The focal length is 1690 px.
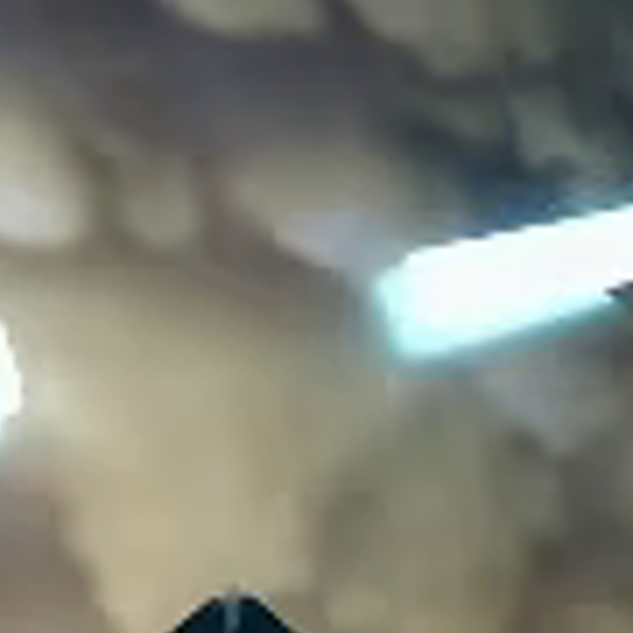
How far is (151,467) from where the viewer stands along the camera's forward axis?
0.609 meters

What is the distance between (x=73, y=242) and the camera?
617 mm

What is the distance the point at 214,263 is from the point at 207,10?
11.1 cm

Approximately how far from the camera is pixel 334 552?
0.651 m

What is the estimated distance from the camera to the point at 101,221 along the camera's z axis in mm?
629

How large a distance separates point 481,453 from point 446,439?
0.020 metres

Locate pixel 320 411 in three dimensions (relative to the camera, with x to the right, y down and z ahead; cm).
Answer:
(0.1, 3.8, 66.8)

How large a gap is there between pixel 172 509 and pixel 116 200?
0.390ft

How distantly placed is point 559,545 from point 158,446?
20.5 centimetres

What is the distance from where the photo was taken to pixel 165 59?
0.673 metres

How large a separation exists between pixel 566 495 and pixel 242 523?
0.178m

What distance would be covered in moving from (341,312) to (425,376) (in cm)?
4.8

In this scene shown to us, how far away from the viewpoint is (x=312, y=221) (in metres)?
0.695

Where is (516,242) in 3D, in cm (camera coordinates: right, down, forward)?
(9.0, -3.3, 76.9)

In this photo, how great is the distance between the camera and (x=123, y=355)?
24.27 inches

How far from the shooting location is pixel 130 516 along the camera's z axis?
0.597 m

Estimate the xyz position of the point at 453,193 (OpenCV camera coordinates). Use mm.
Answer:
(60, -54, 753)

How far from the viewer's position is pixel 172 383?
626 mm
